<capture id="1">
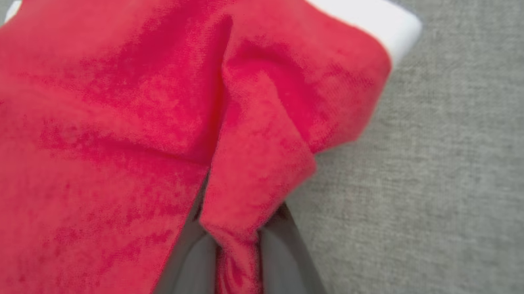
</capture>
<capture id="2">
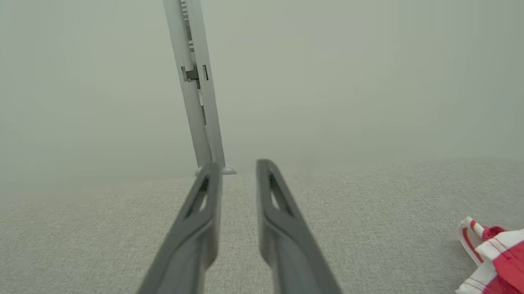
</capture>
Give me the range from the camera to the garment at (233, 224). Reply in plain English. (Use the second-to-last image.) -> The camera is 7 cm from the garment at (233, 224).
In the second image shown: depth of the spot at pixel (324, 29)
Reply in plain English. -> 71 cm from the camera.
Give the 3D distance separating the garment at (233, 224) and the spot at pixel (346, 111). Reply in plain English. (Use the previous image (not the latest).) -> Close to 4 cm.
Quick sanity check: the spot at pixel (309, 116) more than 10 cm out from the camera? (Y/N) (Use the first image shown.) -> N
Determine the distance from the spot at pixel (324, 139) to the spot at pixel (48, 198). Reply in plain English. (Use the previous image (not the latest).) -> Just about 8 cm.
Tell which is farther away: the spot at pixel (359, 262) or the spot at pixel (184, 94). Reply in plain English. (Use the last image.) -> The spot at pixel (184, 94) is the farther one.
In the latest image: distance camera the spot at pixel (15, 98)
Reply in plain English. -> 79 cm or so.
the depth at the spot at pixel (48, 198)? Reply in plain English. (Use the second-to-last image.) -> Roughly 9 cm from the viewpoint.
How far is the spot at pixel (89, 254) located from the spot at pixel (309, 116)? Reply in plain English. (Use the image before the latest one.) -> Just about 7 cm.
